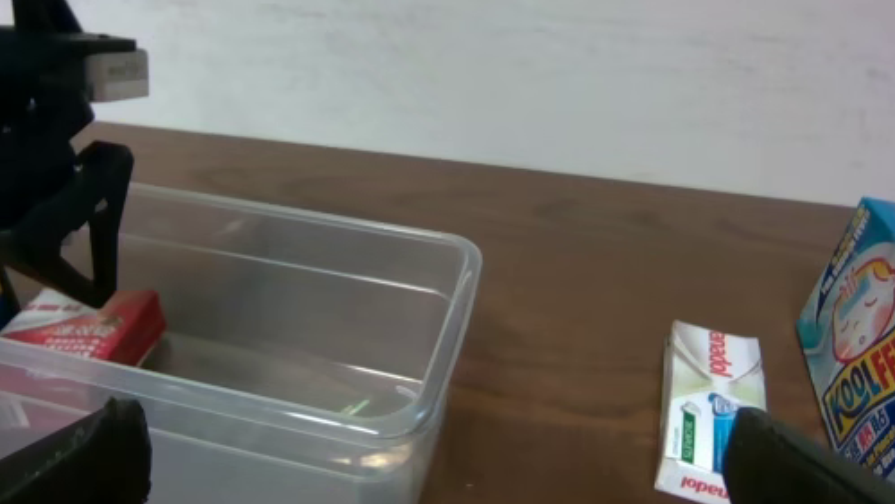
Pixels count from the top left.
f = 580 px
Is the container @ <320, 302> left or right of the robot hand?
Left.
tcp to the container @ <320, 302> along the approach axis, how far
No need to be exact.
Roughly 22 centimeters.
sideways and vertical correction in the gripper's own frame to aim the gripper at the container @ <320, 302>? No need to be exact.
Left by 7 centimeters, then down by 10 centimeters.
